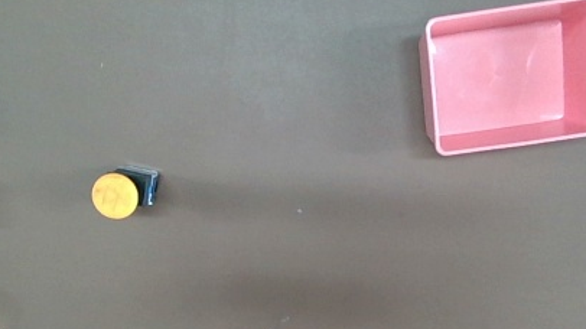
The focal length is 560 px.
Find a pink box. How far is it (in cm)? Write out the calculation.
Pixel: (514, 75)
Opposite edges: (510, 7), (530, 143)
Span in the image = sqrt((530 - 510)**2 + (143 - 7)**2) = 137 px
True span ~ 11.3 cm
Distance from the camera = focal length * true span / span in the image = 560 * 11.3 / 137 = 46.2 cm
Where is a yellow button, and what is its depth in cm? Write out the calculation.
Pixel: (114, 194)
Opposite edges: (91, 196), (137, 196)
Span in the image = 137 - 91 = 46 px
True span ~ 4.0 cm
Distance from the camera = focal length * true span / span in the image = 560 * 4.0 / 46 = 48.7 cm
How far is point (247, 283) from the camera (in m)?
0.566
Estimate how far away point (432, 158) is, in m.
0.529
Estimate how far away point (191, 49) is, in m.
0.512
